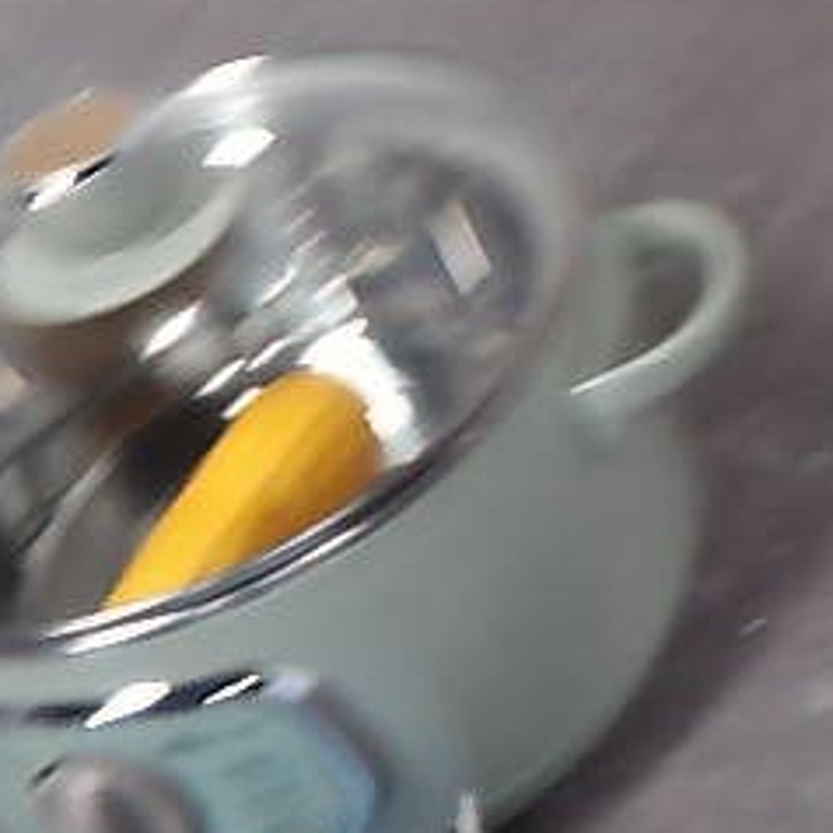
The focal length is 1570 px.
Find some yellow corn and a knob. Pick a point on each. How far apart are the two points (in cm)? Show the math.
Yellow corn: at (295, 460), depth ≈ 46.4 cm
Knob: at (106, 810), depth ≈ 38.1 cm
Offset across the image ≈ 9.9 cm
Depth offset = 46.4 − 38.1 = 8.3 cm
Straight-line distance = √(offset across the image² + depth offset²) = √(9.9² + 8.3²) = 12.9 cm
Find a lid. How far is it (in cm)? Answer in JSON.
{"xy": [355, 222], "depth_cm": 50.3}
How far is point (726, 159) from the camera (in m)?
0.633
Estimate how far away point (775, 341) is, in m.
0.553
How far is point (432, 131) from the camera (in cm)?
46.4
